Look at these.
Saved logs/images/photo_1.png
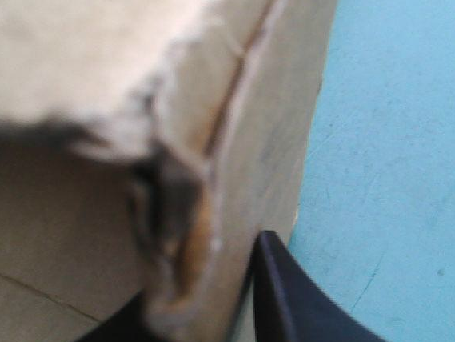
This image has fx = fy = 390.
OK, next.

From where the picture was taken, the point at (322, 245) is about 0.247 m away.
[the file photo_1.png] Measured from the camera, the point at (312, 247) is 0.246 m away.
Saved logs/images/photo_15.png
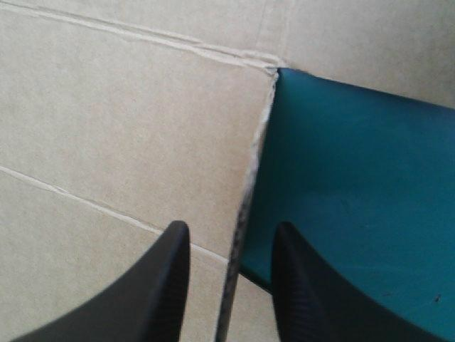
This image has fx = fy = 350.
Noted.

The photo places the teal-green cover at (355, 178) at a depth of 0.141 m.
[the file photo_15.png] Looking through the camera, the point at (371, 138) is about 0.134 m away.
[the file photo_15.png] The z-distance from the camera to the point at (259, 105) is 0.146 m.
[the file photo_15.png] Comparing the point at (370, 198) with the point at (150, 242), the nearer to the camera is the point at (370, 198).
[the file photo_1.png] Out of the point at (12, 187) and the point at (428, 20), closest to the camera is the point at (12, 187).
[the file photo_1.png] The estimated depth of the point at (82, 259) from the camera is 0.252 m.
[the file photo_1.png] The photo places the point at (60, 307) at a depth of 0.240 m.
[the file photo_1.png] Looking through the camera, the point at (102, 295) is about 0.243 m away.
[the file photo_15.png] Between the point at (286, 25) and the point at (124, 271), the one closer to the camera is the point at (286, 25).
